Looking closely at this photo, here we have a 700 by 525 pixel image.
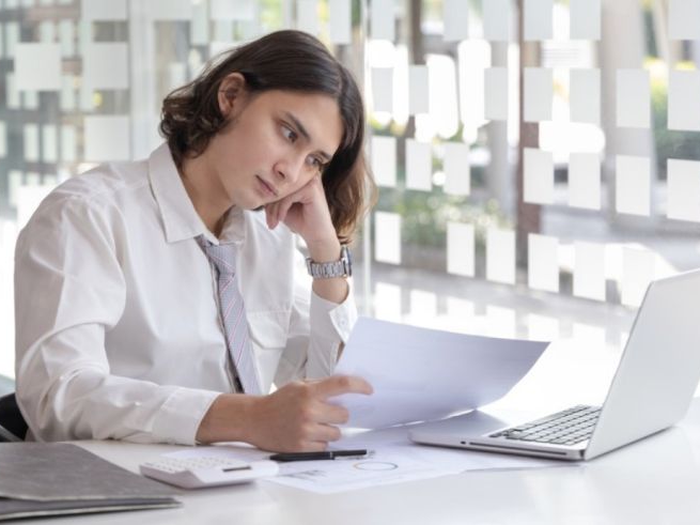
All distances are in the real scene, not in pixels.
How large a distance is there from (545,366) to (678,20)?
1085mm

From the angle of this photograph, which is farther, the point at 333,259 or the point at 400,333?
the point at 333,259

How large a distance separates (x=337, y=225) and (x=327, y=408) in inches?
34.6

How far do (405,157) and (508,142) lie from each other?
0.40 meters

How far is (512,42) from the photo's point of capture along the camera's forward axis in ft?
13.2

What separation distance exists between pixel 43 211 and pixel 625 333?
1968mm

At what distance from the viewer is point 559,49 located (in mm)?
3821

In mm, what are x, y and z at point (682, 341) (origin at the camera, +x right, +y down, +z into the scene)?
(486, 116, 1987)

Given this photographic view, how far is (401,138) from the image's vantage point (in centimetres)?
439

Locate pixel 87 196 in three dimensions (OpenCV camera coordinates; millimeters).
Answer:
(-446, -112, 2284)

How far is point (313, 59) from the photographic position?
241 centimetres

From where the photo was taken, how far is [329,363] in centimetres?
261

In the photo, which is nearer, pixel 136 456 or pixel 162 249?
pixel 136 456

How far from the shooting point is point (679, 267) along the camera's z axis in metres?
3.61

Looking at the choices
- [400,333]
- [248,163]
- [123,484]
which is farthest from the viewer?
[248,163]

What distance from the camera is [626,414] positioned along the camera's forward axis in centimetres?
191

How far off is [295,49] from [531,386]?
193cm

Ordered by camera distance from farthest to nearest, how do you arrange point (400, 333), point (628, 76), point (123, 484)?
point (628, 76) → point (400, 333) → point (123, 484)

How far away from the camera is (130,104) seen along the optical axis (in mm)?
4584

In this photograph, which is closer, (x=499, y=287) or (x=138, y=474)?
(x=138, y=474)

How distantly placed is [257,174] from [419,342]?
22.6 inches

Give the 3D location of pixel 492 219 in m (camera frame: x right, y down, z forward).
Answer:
(0.44, -0.13, 4.18)

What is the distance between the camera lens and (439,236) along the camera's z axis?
440 centimetres
